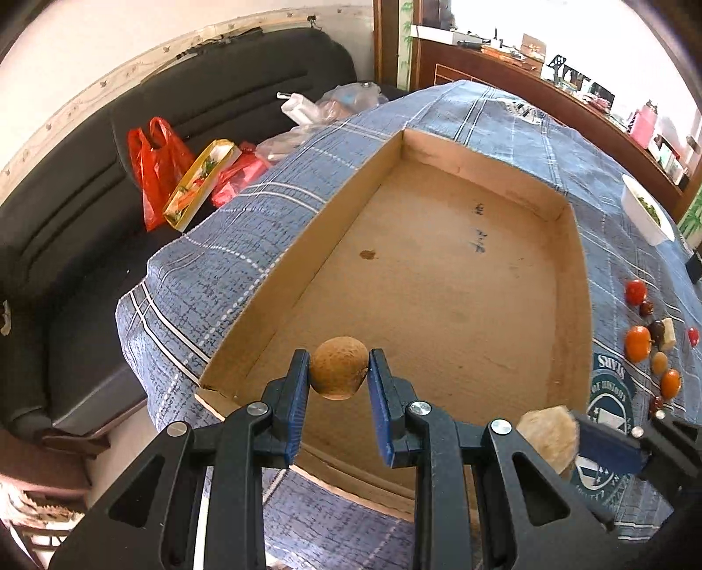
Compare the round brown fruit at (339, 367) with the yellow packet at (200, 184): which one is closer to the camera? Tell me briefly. Going with the round brown fruit.
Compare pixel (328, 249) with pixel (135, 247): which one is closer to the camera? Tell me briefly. Going with pixel (328, 249).
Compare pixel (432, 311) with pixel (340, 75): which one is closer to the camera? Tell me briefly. Going with pixel (432, 311).
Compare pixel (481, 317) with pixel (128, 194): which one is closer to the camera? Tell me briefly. Going with pixel (481, 317).
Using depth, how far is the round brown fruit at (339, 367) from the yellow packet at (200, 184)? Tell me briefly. Just about 78 cm.
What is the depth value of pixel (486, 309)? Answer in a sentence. The camera is 17 cm from pixel (486, 309).
